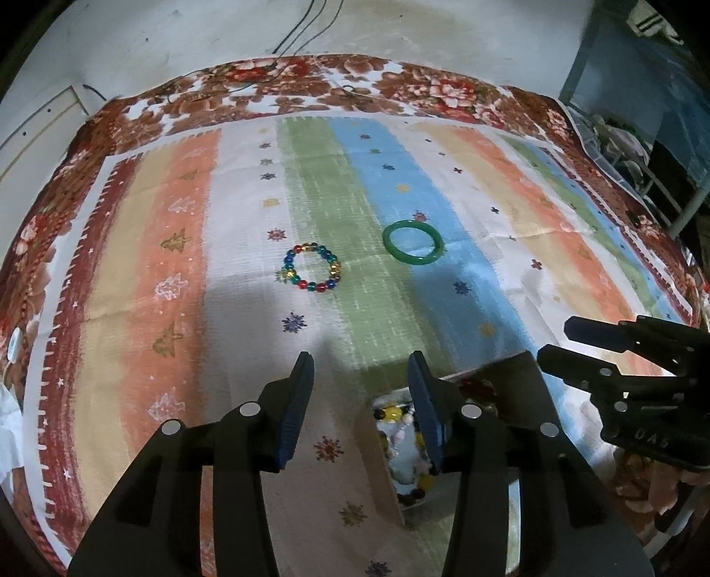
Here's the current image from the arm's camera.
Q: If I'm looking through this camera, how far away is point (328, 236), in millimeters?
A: 320 mm
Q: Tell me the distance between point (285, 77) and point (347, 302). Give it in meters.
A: 0.782 m
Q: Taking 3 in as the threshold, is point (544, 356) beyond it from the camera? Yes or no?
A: Yes
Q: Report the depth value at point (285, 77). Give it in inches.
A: 24.4 in
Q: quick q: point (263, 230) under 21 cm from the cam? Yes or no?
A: No
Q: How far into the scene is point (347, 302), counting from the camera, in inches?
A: 10.7 in
